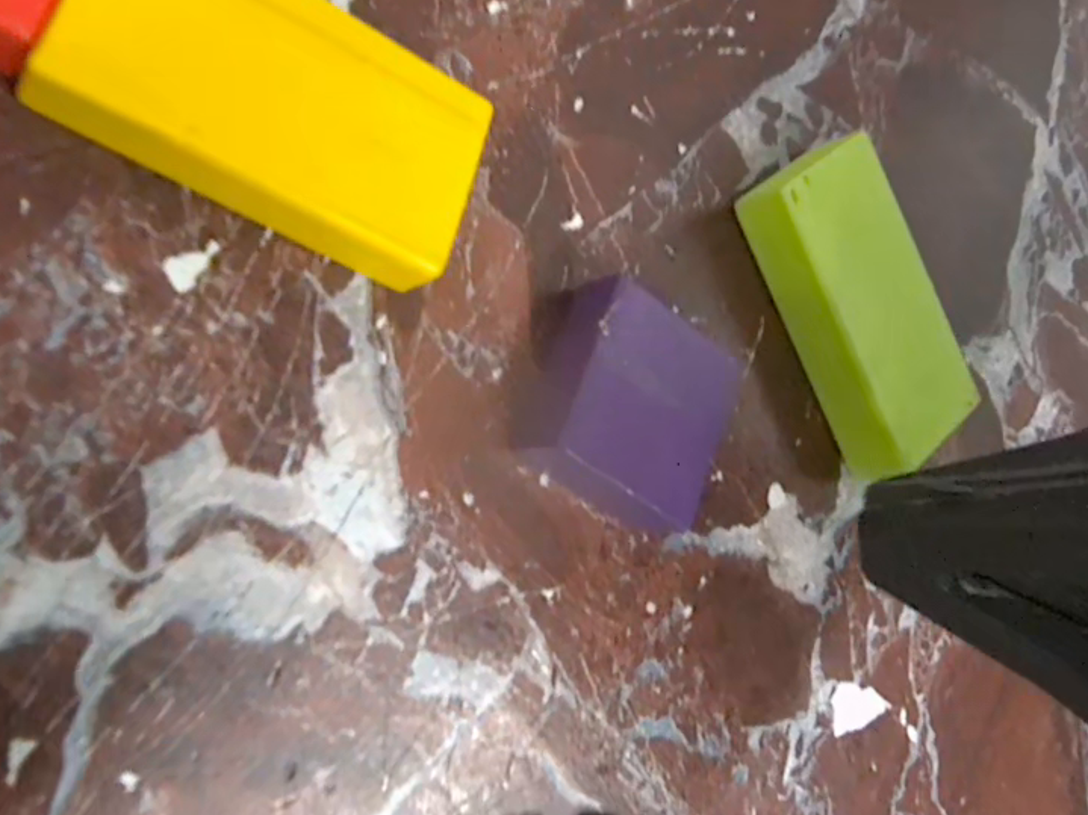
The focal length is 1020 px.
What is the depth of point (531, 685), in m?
0.165
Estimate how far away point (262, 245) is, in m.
0.151
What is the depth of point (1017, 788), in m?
0.229
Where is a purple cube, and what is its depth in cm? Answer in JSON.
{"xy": [622, 425], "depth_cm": 16.4}
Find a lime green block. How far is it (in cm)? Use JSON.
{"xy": [825, 224], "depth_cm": 19.8}
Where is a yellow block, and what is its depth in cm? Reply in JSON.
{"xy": [198, 65], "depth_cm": 13.5}
